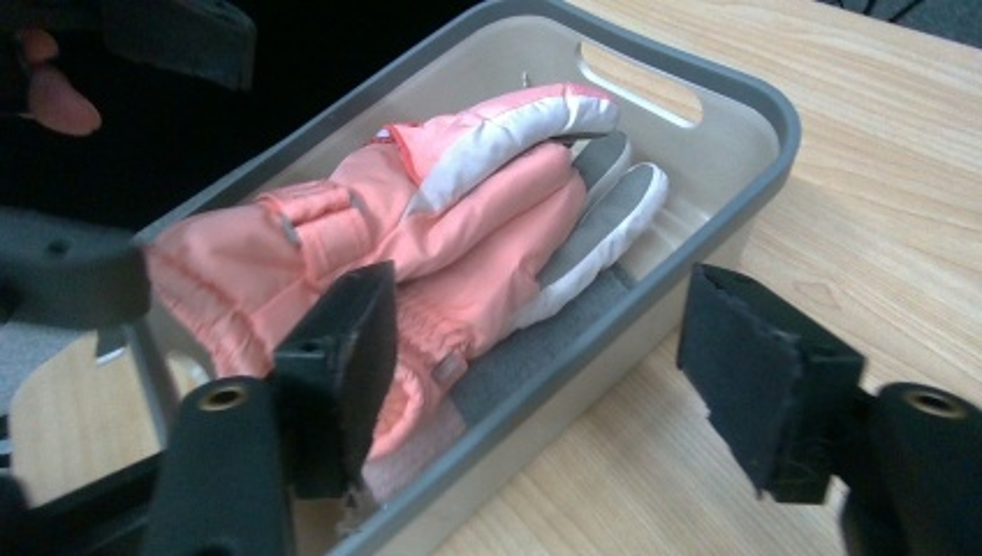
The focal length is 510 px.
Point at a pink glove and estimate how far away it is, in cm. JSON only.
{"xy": [413, 200], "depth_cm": 17.8}
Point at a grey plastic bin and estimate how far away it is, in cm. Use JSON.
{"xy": [517, 40], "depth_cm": 29.7}
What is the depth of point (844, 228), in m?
0.254
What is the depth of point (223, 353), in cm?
14.8
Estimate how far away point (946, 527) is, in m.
0.050
